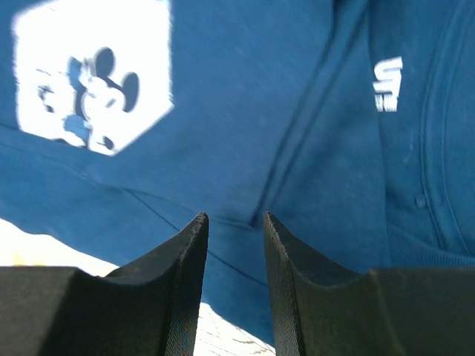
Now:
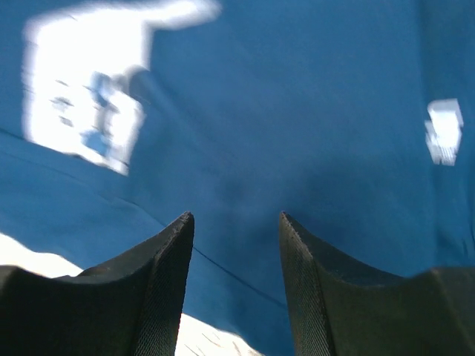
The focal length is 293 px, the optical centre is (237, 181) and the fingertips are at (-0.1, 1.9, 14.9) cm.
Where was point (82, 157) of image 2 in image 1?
[65, 142]
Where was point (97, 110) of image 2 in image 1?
[75, 96]
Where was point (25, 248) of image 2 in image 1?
[22, 231]
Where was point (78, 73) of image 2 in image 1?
[56, 60]
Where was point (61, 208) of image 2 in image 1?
[50, 192]
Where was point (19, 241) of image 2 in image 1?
[17, 225]
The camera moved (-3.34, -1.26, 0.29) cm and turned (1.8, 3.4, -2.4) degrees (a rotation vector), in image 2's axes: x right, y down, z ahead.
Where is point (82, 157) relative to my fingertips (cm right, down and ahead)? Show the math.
In image 1: (65, 142)
Lens distortion: small
Corrected for the turn = (65, 142) rotated by (-1.8, -3.4, 2.4) degrees = (43, 142)
Shift in x = 43 − 82 = -39 px
Pixels from centre = 43 − 237 = -194 px
Depth = (focal length × move right − pixels from centre × move ahead) / shift = (293 × (-3.34) − (-194) × 0.29) / (-39) = (-978.62 − (-56.26)) / (-39) = -922.36 / (-39) = 23.7 cm
Right of the camera ≈ -12.7 cm
Down from the camera ≈ -1.9 cm
Offset = (right, down, depth) − fingertips = (-12.7, -1.9, 23.7) − (-0.1, 1.9, 14.9) = (-12.6, -3.8, 8.8) cm
Between the fingers? no
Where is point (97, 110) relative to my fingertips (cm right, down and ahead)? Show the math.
In image 1: (75, 96)
Lens distortion: small
Corrected for the turn = (75, 96) rotated by (-1.8, -3.4, 2.4) degrees = (57, 96)
Shift in x = 57 − 97 = -40 px
Pixels from centre = 57 − 237 = -180 px
Depth = (focal length × move right − pixels from centre × move ahead) / shift = (293 × (-3.34) − (-180) × 0.29) / (-40) = (-978.62 − (-52.2)) / (-40) = -926.42 / (-40) = 23.2 cm
Right of the camera = (x − centre x) × depth / focal length = (97 − 237) × 23.2 / 293 = -11.1 cm
Down from the camera = (y − centre y) × depth / focal length = (110 − 181) × 23.2 / 293 = -5.6 cm
Offset = (right, down, depth) − fingertips = (-11.1, -5.6, 23.2) − (-0.1, 1.9, 14.9) = (-11.0, -7.5, 8.3) cm
Between the fingers? no
